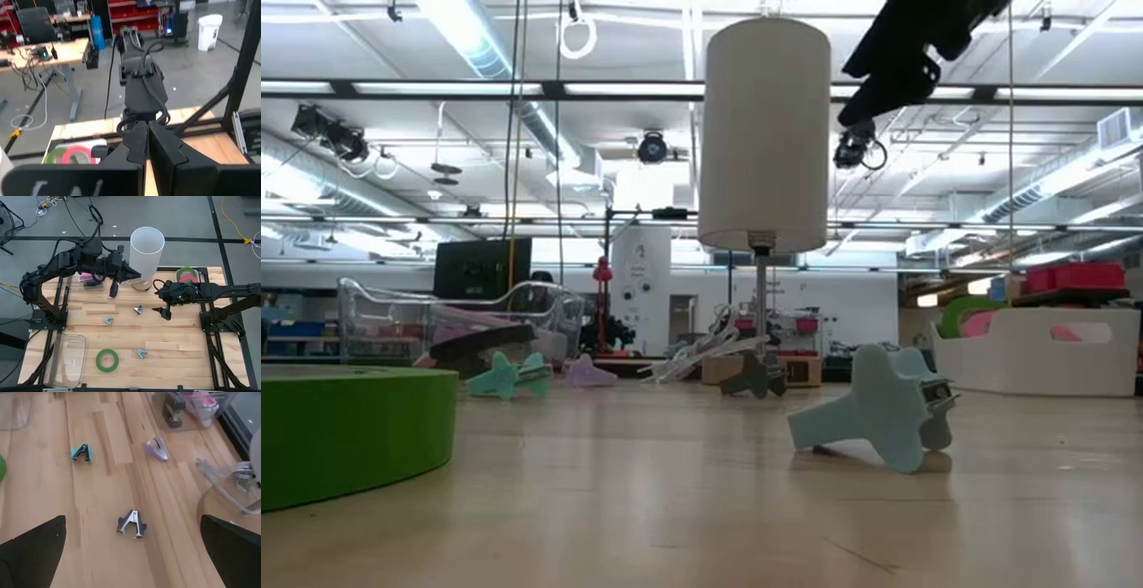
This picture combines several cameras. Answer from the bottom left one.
The stapler at pixel column 171, row 411 closer than the spot at pixel column 120, row 555?
Answer:
no
How much further from the camera does the spot at pixel column 60, row 400 appear to be than the dark remover at pixel column 134, row 516? (in centimetres)
Answer:
15.2
Would the spot at pixel column 136, row 526 be more than 60 cm from the camera in this shot?
Answer:
no
What's the distance from my viewpoint to the spot at pixel column 78, row 395? (in centimetres)
Answer:
51.5
How far back from the lens is the spot at pixel column 255, row 456? (in centimetres)
Answer:
22.2
which is deeper the spot at pixel column 135, row 469 or the spot at pixel column 216, row 552
Answer:
spot at pixel column 135, row 469
Compute the norm of the vector from the stapler at pixel column 171, row 411 to the spot at pixel column 135, row 469. (in centimetres)
Answer:
17.9
